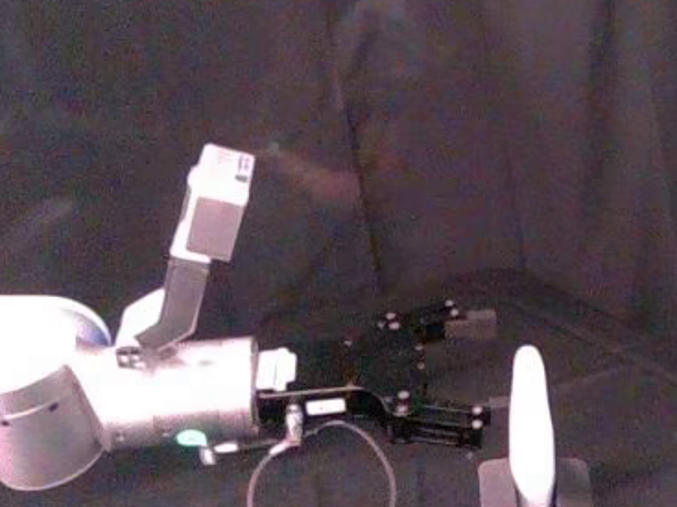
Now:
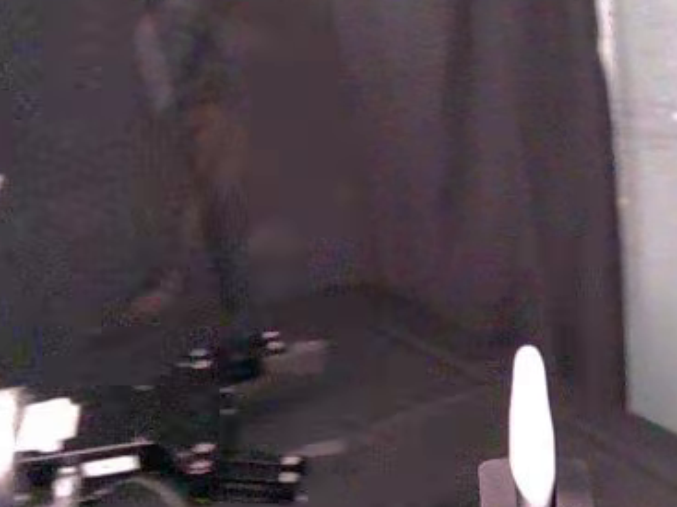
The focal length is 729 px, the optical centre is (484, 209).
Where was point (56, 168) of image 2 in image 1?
hidden
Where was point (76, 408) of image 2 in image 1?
[294, 357]
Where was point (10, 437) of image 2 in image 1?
[249, 377]
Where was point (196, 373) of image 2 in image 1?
[391, 332]
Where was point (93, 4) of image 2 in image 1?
[277, 11]
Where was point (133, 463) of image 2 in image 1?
[342, 406]
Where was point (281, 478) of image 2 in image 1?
[472, 424]
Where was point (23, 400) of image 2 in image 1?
[256, 347]
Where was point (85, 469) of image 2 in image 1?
[307, 407]
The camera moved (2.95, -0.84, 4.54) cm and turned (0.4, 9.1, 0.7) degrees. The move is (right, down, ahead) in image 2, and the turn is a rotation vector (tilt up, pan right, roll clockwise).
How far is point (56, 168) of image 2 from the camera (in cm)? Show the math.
In image 1: hidden, so can't triangulate
Estimated depth ≈ 72.2 cm
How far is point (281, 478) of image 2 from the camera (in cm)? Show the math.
In image 1: (472, 424)
Lens distortion: small
Without the rotation = (472, 424) rotated by (-0.4, -9.1, -0.7) degrees = (357, 434)
Disparity in x = 357 − 281 = 76 px
Pixels from centre = 357 − 484 = -127 px
Depth = (focal length × move right − pixels from centre × move ahead) / disparity = (729 × 2.95 − (-127) × 4.54) / 76 = (2150.55 − (-576.58)) / 76 = 2727.13 / 76 = 35.9 cm
